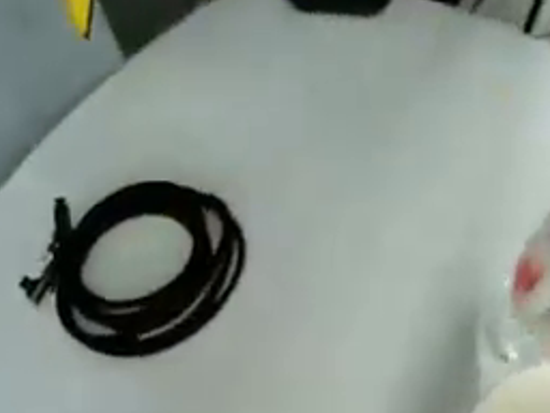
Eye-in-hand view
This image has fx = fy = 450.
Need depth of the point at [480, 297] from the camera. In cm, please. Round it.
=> 22 cm
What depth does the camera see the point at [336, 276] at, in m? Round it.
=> 0.24 m
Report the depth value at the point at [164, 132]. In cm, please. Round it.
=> 32 cm
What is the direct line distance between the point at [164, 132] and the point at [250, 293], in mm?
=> 144 mm
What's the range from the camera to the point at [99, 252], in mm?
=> 258 mm
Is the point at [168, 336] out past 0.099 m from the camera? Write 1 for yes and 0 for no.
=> 1
